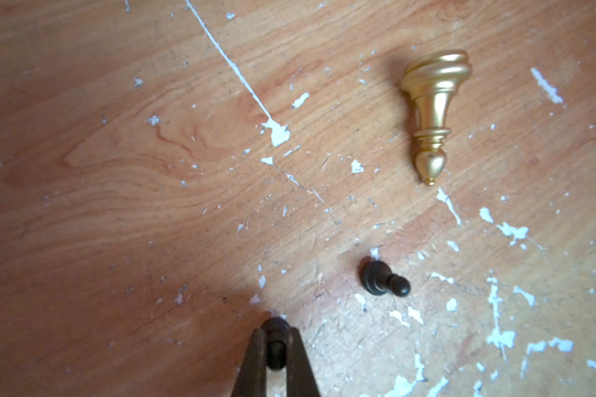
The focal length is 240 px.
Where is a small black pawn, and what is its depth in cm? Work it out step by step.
Position in the image: (382, 282)
Edge pixels: (364, 267), (402, 296)
Span in pixels = sqrt((402 - 364)^2 + (296 - 267)^2) = 48 px
Actual span: about 2.1 cm
Depth = focal length * actual span / span in pixels = 240 * 2.1 / 48 = 10.5 cm
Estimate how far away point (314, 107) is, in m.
0.122
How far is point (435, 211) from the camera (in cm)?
12.8
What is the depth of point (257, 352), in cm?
7.9
